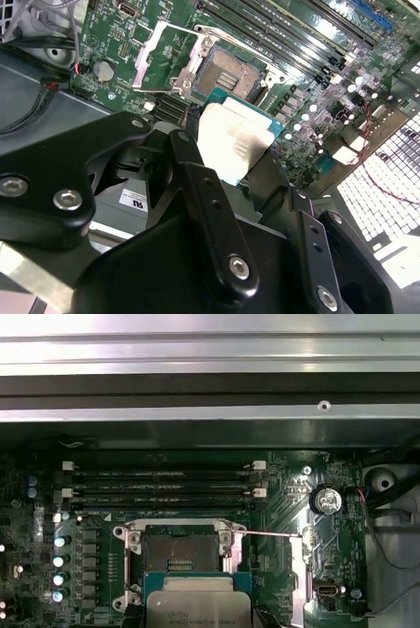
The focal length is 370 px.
Does point 296,418 sit beyond the 9 inches mark from the camera?
no
Say the depth of point 96,569. Give it in inches.
That's 10.9 inches.
camera to point 316,531 distance pls
Give it in inches.
It's 11.6 inches away.
camera to point 103,472 distance pls
Give it in inches.
About 11.2 inches.
Identify the one closer to the camera: point 0,455 or point 244,390.
Closer: point 244,390
how far away is point 299,606 from the camera in this shot
Give it in inches.
Depth: 11.3 inches.
What's the distance between point 299,606 and point 296,418 (inches)?
Roughly 7.5 inches.
